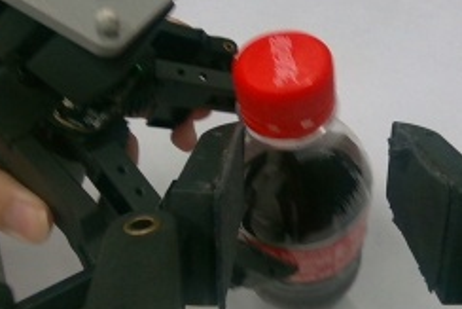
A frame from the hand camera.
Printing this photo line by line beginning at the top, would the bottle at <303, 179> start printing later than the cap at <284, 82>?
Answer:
yes
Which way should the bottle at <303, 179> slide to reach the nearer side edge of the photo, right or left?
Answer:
right
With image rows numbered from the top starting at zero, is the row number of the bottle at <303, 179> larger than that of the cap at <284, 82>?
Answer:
yes
